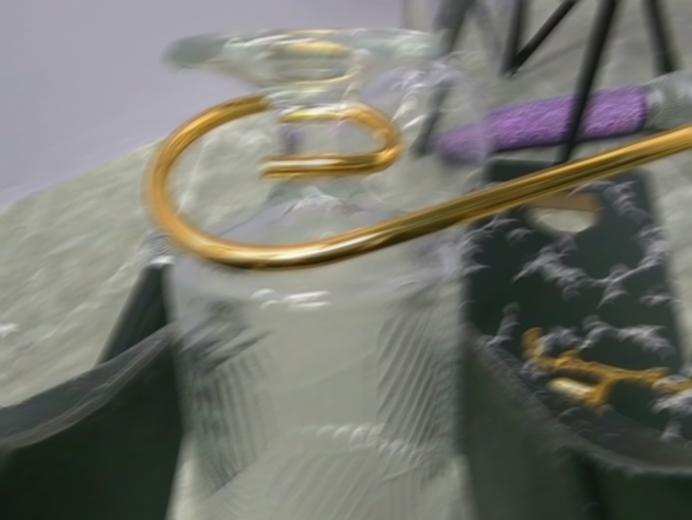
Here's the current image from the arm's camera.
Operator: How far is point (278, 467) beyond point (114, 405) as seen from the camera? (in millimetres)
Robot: It's 21 millimeters deeper.
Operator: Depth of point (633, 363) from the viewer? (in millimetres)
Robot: It's 324 millimeters away.
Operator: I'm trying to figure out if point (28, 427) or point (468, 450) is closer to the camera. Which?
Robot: point (28, 427)
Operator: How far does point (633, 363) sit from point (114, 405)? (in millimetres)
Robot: It comes to 318 millimeters.
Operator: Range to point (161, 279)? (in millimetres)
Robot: Maybe 388 millimeters.
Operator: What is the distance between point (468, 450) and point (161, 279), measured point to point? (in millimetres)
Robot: Looks like 307 millimeters.
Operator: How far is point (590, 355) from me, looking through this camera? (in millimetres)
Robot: Its depth is about 330 millimeters.
